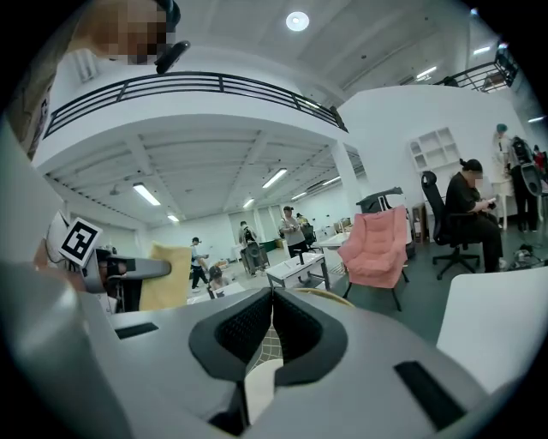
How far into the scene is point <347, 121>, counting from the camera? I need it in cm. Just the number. 273.4
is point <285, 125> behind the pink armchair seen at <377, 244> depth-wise Yes
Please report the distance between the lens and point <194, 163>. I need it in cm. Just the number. 222.0
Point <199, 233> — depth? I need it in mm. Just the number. 5072
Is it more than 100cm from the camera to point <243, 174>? Yes
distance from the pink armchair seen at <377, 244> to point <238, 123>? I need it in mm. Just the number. 2226
